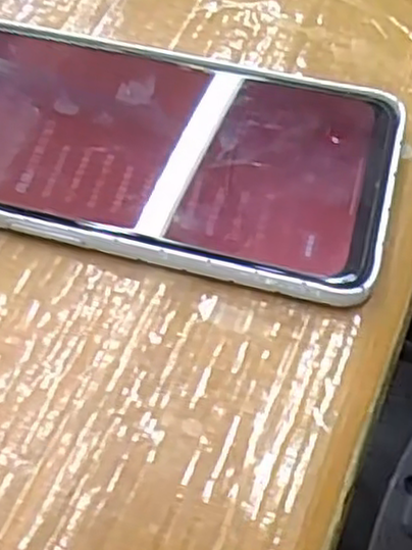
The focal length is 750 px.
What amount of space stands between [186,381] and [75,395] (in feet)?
0.10

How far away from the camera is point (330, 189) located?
23.5cm

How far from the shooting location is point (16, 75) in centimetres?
25.9

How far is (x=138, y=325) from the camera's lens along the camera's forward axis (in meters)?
0.23

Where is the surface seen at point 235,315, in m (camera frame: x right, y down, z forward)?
(0.009, 0.012, 0.227)

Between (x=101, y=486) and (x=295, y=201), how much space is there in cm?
10.2

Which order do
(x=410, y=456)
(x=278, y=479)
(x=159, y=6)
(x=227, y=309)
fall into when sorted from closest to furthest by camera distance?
(x=410, y=456) → (x=278, y=479) → (x=227, y=309) → (x=159, y=6)

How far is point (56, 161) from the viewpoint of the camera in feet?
0.79

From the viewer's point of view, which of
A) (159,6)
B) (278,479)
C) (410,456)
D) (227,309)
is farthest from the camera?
(159,6)

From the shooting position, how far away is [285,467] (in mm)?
207

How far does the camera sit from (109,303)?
22.9 centimetres

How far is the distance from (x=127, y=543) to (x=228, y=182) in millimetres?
109

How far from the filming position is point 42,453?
208mm

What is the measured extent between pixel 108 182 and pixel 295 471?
4.11 inches

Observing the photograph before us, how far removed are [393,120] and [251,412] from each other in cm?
10.6

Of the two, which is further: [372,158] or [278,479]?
[372,158]

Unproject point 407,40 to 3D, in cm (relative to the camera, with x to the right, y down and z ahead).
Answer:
(7.5, -8.8, 27.4)

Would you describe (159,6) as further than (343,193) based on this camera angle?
Yes

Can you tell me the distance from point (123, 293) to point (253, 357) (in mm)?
45

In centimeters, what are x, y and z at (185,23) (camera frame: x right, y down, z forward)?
(-0.8, -9.6, 28.1)

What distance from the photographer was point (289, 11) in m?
0.28

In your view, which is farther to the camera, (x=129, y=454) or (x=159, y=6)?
(x=159, y=6)

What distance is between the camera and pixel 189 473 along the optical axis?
206mm
